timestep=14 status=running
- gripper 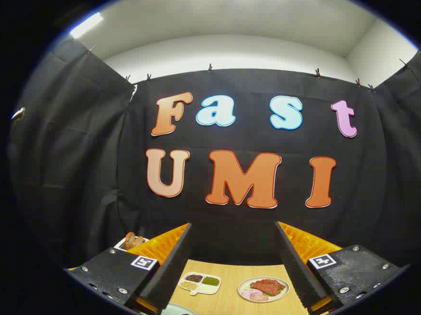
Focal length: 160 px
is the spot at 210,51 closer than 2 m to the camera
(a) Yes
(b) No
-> a
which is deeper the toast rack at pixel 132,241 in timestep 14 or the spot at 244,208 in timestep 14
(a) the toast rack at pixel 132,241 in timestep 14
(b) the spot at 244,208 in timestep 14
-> b
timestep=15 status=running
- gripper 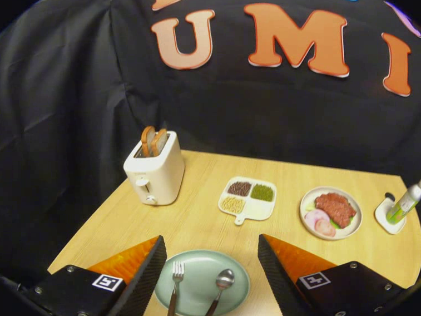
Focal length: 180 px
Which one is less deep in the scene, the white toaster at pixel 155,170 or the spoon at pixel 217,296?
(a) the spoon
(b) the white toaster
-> a
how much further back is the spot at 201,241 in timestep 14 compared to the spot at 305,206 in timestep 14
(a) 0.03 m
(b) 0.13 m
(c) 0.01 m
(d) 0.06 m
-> b
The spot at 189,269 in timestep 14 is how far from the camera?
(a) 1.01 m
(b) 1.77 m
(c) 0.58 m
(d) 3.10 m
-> c
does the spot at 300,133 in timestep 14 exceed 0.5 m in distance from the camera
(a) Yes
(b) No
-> a
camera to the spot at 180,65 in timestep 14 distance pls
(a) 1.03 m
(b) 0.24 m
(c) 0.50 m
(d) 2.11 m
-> a
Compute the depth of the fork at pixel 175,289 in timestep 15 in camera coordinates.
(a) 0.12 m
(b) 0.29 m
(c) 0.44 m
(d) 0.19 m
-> b
